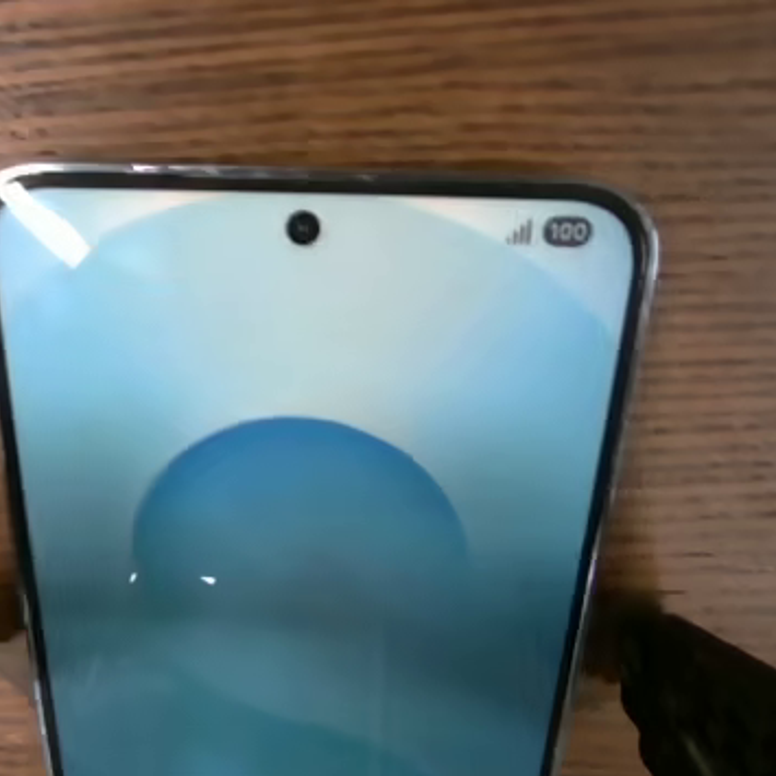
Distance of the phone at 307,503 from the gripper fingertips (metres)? around 0.021 m
